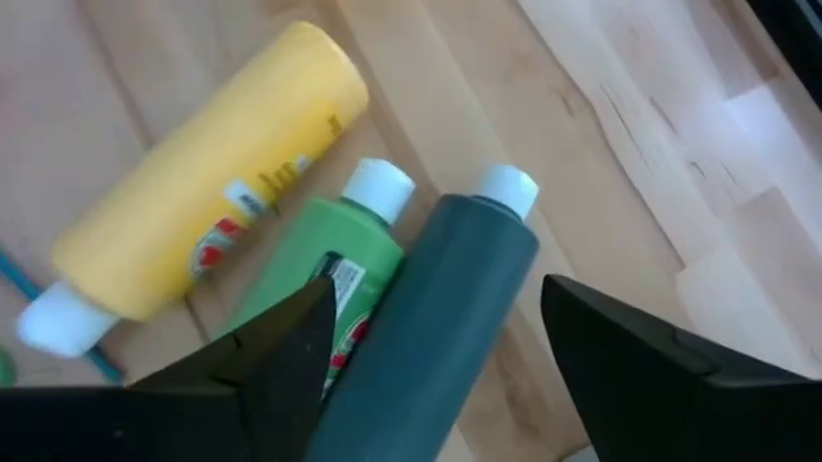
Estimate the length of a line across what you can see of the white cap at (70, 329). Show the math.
Real size ≈ 2.7 cm
Edges: (38, 296), (89, 348)
Size in pixels = sqrt((89 - 38)^2 + (348 - 296)^2) = 73 px
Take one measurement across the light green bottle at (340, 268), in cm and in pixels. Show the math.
Real size ≈ 4.3 cm
Edges: (286, 233), (380, 293)
Size in pixels = sqrt((380 - 286)^2 + (293 - 233)^2) = 112 px
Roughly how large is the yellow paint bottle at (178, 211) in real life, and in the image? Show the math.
Real size ≈ 16.3 cm
Edges: (37, 347), (343, 54)
Size in pixels = sqrt((343 - 37)^2 + (347 - 54)^2) = 424 px
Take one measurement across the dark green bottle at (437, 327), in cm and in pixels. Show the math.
Real size ≈ 4.6 cm
Edges: (384, 300), (488, 353)
Size in pixels = sqrt((488 - 384)^2 + (353 - 300)^2) = 117 px
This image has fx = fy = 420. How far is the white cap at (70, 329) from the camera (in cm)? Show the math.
Depth = focal length * real size / size in pixels = 420 * 2.7 / 73 = 15.5 cm
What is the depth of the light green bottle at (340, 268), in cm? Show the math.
Depth = focal length * real size / size in pixels = 420 * 4.3 / 112 = 16.1 cm
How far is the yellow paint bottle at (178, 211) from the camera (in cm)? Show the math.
Depth = focal length * real size / size in pixels = 420 * 16.3 / 424 = 16.1 cm
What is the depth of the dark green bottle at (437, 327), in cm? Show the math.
Depth = focal length * real size / size in pixels = 420 * 4.6 / 117 = 16.5 cm
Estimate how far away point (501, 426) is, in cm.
19.8
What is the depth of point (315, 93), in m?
0.174
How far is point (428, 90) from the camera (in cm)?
22.4
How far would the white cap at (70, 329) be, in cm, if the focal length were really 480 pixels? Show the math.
Depth = focal length * real size / size in pixels = 480 * 2.7 / 73 = 17.8 cm
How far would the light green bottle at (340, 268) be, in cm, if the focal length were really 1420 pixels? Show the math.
Depth = focal length * real size / size in pixels = 1420 * 4.3 / 112 = 54.5 cm
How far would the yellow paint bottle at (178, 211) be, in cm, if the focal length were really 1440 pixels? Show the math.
Depth = focal length * real size / size in pixels = 1440 * 16.3 / 424 = 55.4 cm
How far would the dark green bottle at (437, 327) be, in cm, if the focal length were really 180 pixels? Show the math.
Depth = focal length * real size / size in pixels = 180 * 4.6 / 117 = 7.1 cm
